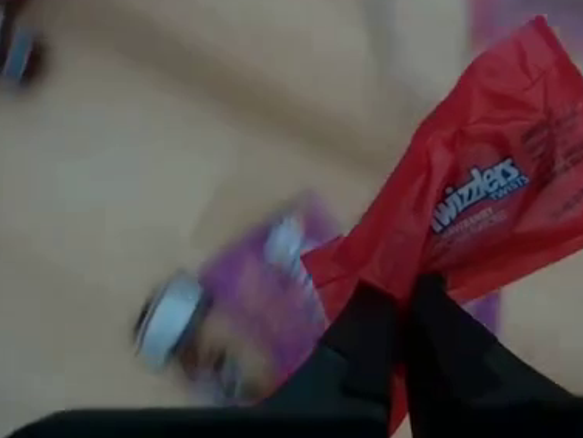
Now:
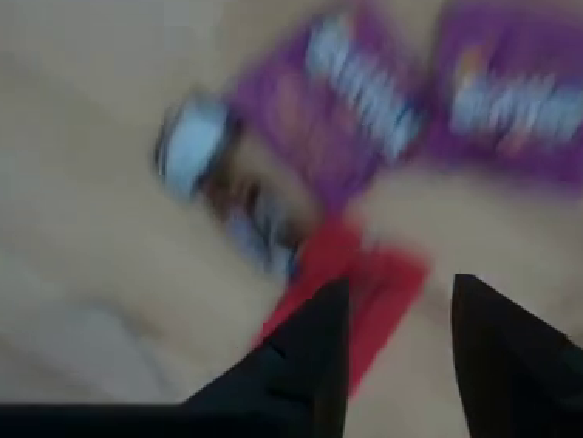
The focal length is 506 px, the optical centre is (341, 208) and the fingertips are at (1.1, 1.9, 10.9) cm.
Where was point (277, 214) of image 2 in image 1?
[241, 372]
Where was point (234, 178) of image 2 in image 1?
[202, 346]
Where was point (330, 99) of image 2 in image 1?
[283, 282]
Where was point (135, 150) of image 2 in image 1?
[116, 324]
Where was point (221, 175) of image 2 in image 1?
[192, 344]
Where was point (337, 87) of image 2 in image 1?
[290, 272]
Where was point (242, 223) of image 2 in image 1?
[210, 381]
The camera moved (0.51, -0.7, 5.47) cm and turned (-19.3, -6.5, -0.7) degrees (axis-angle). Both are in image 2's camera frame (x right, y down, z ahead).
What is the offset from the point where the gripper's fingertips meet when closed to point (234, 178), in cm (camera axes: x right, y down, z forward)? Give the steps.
Same point in image 1: (202, 346)
Lens distortion: small
Corrected for the turn = (202, 346) rotated by (19.3, 6.5, 0.7) degrees = (265, 170)
Parallax in x = 265 - 234 = 31 px
Pixels from centre = 265 - 341 = -76 px
Depth = (focal length · move right - pixels from centre · move ahead) / parallax = (506 · 0.51 - (-76) · 5.47) / 31 = (258.06 - (-415.72)) / 31 = 673.78 / 31 = 21.7 cm
Right of the camera = (x - centre x) · depth / focal length = (234 - 341) · 21.7 / 506 = -4.6 cm
Down from the camera = (y - centre y) · depth / focal length = (178 - 208) · 21.7 / 506 = -1.3 cm
Offset = (right, down, depth) - fingertips = (-4.6, -1.3, 21.7) - (1.1, 1.9, 10.9) = (-5.7, -3.2, 10.8) cm
Would the fingertips close on that exact spot? no
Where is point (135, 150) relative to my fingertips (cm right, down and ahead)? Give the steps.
Same point in image 1: (116, 324)
Lens distortion: small
Corrected for the turn = (116, 324) rotated by (19.3, 6.5, 0.7) degrees = (185, 148)
Parallax in x = 185 - 135 = 50 px
Pixels from centre = 185 - 341 = -156 px
Depth = (focal length · move right - pixels from centre · move ahead) / parallax = (506 · 0.51 - (-156) · 5.47) / 50 = (258.06 - (-853.32)) / 50 = 1111.38 / 50 = 22.2 cm
Right of the camera = (x - centre x) · depth / focal length = (135 - 341) · 22.2 / 506 = -9.0 cm
Down from the camera = (y - centre y) · depth / focal length = (150 - 208) · 22.2 / 506 = -2.5 cm
Offset = (right, down, depth) - fingertips = (-9.0, -2.5, 22.2) - (1.1, 1.9, 10.9) = (-10.1, -4.4, 11.3) cm
Would the fingertips close on that exact spot? no
